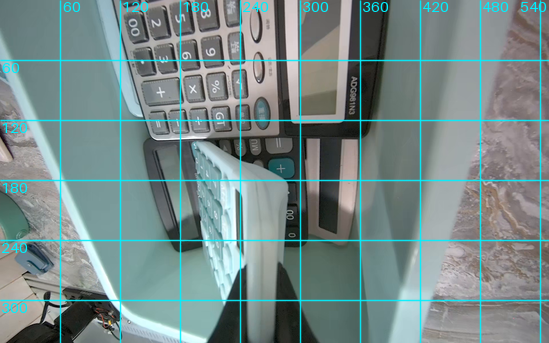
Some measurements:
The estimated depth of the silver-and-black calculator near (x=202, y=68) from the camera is 134 mm.
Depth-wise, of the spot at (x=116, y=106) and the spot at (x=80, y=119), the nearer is the spot at (x=80, y=119).
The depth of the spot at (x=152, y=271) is 180 mm.
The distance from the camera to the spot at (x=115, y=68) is 149 mm.
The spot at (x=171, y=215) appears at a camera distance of 192 mm.
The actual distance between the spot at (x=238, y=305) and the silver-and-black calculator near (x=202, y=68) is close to 134 mm.
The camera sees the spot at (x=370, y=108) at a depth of 115 mm.
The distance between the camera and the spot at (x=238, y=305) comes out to 67 mm.
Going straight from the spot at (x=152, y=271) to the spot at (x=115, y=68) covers 166 mm.
